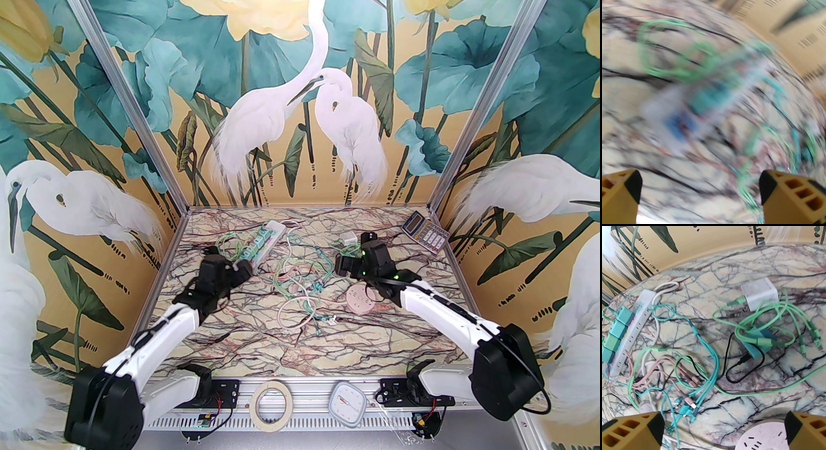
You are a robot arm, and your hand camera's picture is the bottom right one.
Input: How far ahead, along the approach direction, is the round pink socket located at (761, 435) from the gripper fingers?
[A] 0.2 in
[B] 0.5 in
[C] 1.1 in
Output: [C]
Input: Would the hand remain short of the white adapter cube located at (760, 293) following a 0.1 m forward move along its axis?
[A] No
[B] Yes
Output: [B]
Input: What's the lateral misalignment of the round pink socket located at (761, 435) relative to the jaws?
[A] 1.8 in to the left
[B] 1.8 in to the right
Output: [B]
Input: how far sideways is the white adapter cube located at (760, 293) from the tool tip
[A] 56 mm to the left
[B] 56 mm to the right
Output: [B]
